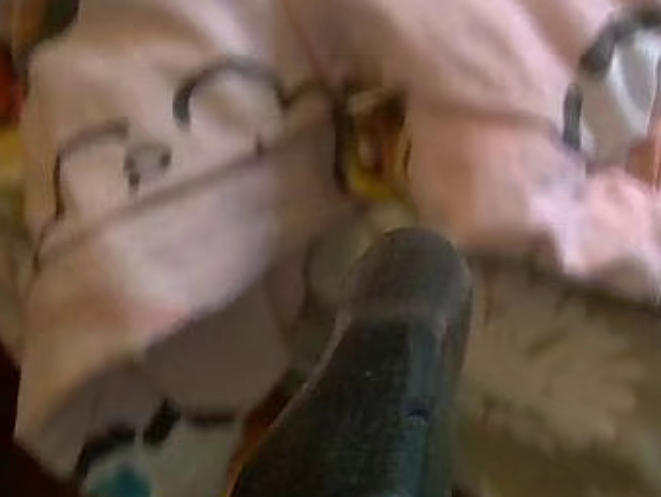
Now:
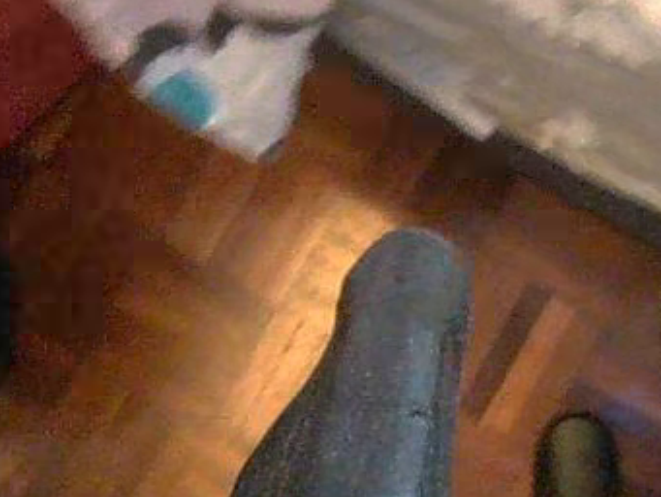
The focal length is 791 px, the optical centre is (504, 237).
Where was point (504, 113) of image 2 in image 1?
hidden
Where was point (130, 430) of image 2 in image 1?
out of view
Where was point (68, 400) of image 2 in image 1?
out of view
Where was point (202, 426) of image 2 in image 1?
out of view
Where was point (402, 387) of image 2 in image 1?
on the gripper
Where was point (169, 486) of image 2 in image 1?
out of view
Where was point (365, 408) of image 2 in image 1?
on the gripper
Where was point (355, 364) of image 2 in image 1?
on the gripper
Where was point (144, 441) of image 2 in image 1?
out of view
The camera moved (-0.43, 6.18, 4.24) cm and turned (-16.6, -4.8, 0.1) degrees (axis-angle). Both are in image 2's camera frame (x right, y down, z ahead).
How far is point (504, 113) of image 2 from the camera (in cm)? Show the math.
Same point in image 1: hidden, so can't triangulate
Depth by eye ≈ 44.8 cm
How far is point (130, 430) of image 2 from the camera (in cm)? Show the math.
Same point in image 1: out of view, so can't triangulate
Depth by eye ≈ 69.1 cm
